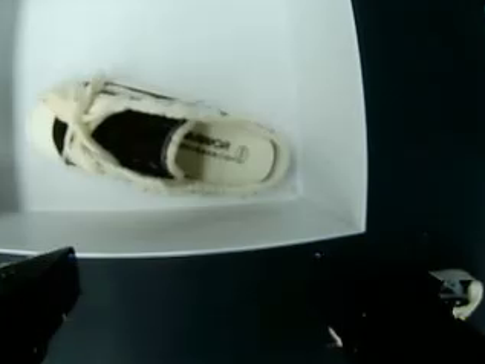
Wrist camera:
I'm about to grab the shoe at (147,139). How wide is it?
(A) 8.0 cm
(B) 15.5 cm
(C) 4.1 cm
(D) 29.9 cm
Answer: (A)
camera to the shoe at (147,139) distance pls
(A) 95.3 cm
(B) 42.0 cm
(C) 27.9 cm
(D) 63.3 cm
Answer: (C)
